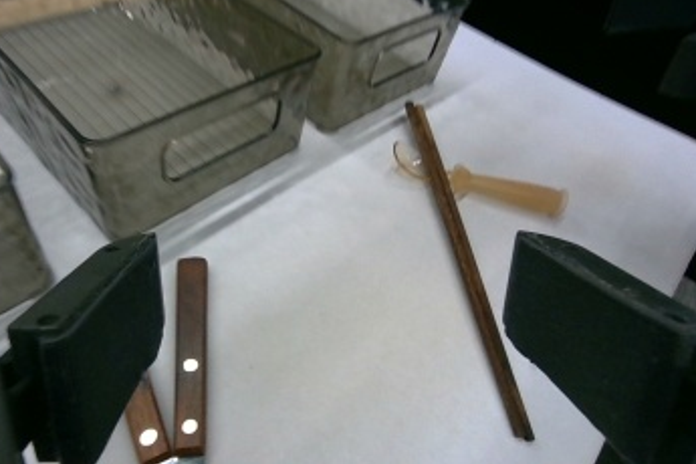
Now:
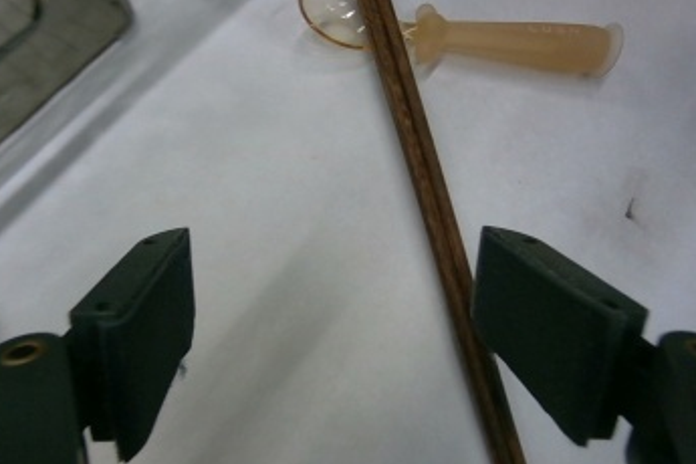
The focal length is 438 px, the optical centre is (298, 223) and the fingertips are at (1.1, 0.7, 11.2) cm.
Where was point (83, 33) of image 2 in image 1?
[278, 145]
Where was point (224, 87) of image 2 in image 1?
[345, 185]
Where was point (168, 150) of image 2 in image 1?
[313, 209]
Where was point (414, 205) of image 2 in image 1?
[453, 259]
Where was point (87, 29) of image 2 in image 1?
[277, 145]
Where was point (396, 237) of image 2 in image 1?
[442, 273]
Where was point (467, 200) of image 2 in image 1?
[483, 264]
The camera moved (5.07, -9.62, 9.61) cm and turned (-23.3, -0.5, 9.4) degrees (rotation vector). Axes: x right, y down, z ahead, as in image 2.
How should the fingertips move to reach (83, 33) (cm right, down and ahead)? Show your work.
Match in image 1: (278, 145)
Lens distortion: small
Without the rotation = (278, 145) rotated by (23.3, 0.5, -9.4) degrees = (248, -59)
Parallax in x = 248 - 83 = 165 px
Pixels from centre = 248 - 298 = -50 px
Depth = (focal length · move right - pixels from centre · move ahead) / parallax = (438 · 5.07 - (-50) · 9.61) / 165 = (2220.66 - (-480.5)) / 165 = 2701.16 / 165 = 16.4 cm
Right of the camera = (x - centre x) · depth / focal length = (83 - 298) · 16.4 / 438 = -8.1 cm
Down from the camera = (y - centre y) · depth / focal length = (33 - 223) · 16.4 / 438 = -7.1 cm
Offset = (right, down, depth) - fingertips = (-8.1, -7.1, 16.4) - (1.1, 0.7, 11.2) = (-9.2, -7.8, 5.2) cm
Between the fingers? no
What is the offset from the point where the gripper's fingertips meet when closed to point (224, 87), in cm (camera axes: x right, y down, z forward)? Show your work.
Match in image 1: (345, 185)
Lens distortion: small
Without the rotation = (345, 185) rotated by (23.3, 0.5, -9.4) degrees = (332, -21)
Parallax in x = 332 - 224 = 108 px
Pixels from centre = 332 - 298 = 34 px
Depth = (focal length · move right - pixels from centre · move ahead) / parallax = (438 · 5.07 - 34 · 9.61) / 108 = (2220.66 - 326.74) / 108 = 1893.92 / 108 = 17.5 cm
Right of the camera = (x - centre x) · depth / focal length = (224 - 298) · 17.5 / 438 = -3.0 cm
Down from the camera = (y - centre y) · depth / focal length = (87 - 223) · 17.5 / 438 = -5.4 cm
Offset = (right, down, depth) - fingertips = (-3.0, -5.4, 17.5) - (1.1, 0.7, 11.2) = (-4.1, -6.1, 6.3) cm
Between the fingers? no
